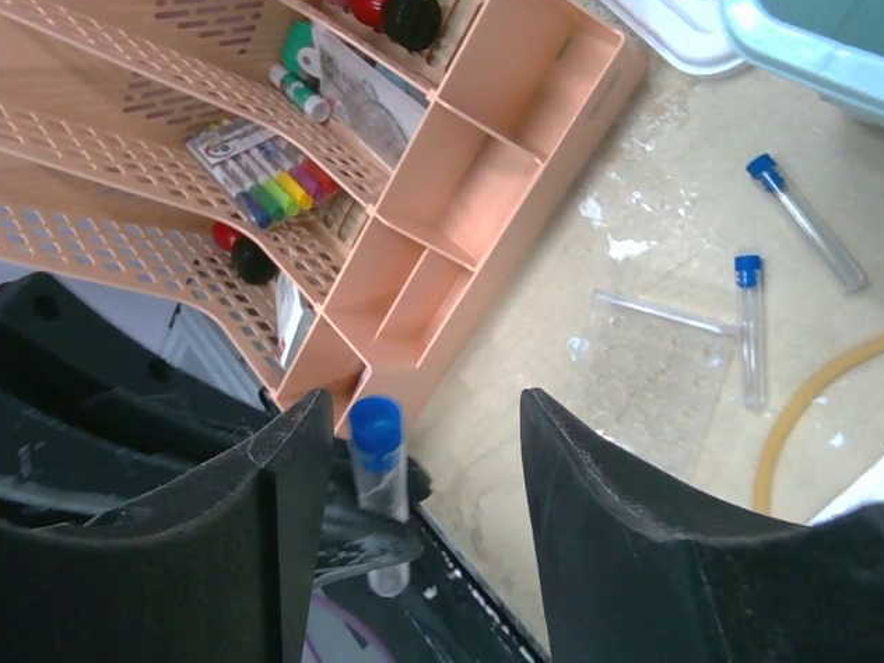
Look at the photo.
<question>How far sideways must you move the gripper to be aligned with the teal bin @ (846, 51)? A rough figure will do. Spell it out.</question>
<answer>thirteen centimetres to the right</answer>
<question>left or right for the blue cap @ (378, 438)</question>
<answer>left</answer>
